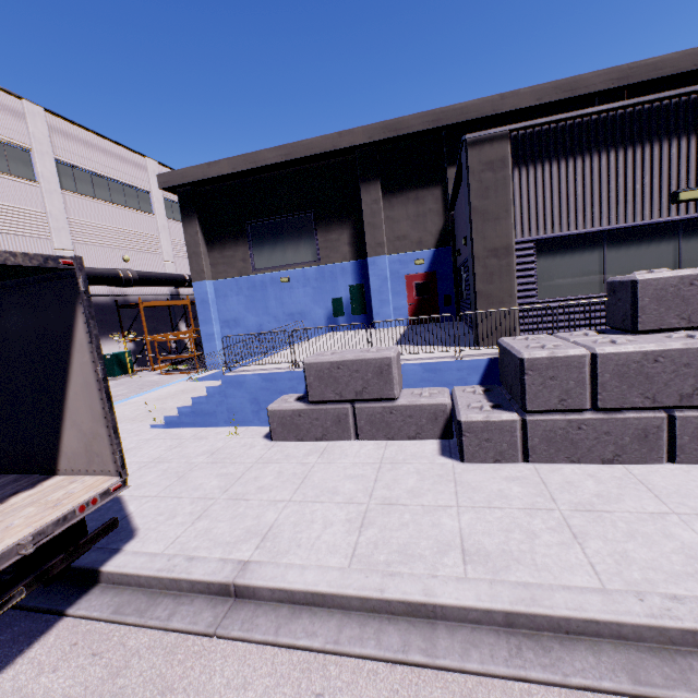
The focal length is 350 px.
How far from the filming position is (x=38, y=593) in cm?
431

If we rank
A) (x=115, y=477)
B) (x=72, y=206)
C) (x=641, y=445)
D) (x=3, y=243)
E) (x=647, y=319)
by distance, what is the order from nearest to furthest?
(x=115, y=477), (x=641, y=445), (x=647, y=319), (x=3, y=243), (x=72, y=206)

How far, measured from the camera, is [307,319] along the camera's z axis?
61.9ft

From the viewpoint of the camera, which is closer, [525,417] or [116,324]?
[525,417]

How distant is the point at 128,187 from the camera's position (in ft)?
79.0

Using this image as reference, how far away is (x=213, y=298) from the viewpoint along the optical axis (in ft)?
64.7

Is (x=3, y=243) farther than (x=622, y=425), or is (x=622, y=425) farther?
(x=3, y=243)

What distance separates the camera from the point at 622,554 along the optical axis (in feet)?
12.0

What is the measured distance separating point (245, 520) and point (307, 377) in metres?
3.11

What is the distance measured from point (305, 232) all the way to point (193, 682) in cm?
1765

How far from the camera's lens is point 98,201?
2167 centimetres

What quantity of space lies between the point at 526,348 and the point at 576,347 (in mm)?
701

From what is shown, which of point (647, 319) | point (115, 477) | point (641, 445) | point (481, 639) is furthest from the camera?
point (647, 319)

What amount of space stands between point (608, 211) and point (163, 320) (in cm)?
2685

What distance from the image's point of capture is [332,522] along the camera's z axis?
474 centimetres

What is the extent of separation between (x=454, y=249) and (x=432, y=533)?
14226 mm

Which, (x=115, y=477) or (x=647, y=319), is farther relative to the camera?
(x=647, y=319)

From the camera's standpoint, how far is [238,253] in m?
19.2

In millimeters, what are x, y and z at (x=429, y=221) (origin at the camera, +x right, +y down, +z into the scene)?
(3768, -5973, 16406)

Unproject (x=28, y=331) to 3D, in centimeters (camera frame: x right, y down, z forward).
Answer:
(-404, -23, 441)

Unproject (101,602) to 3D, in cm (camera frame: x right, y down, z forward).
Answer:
(-288, 295, 406)

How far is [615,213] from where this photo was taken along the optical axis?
799 cm

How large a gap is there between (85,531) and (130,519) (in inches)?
29.4
